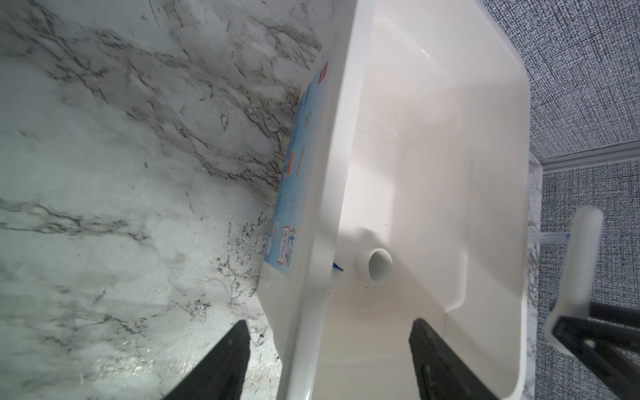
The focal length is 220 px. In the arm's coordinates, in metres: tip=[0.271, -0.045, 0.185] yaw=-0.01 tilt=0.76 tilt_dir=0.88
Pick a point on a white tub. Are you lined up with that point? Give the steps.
White tub: pixel (454, 175)
Where the gripper would land, going straight down: (311, 322)
Offset right in the picture ≈ 0.252 m
Offset up in the picture ≈ 0.109 m
Picture right, in the arm's axes = (cos(yaw), sin(yaw)) = (cos(-0.01), sin(-0.01)) = (1.000, -0.010)
Picture up, in the arm's axes = (-sin(yaw), cos(yaw)) = (0.010, 1.000)
Move = offset right · picture right + offset up · picture up = 0.252 · (1.000, -0.010) + 0.109 · (0.010, 1.000) = (0.253, 0.106) m
Target = tip + move = (0.271, -0.045) + (0.253, 0.106) = (0.524, 0.061) m
Distance to move = √(0.253² + 0.106²) = 0.274 m
Lined up (within 0.02 m)? 0.274 ≥ 0.02, so no
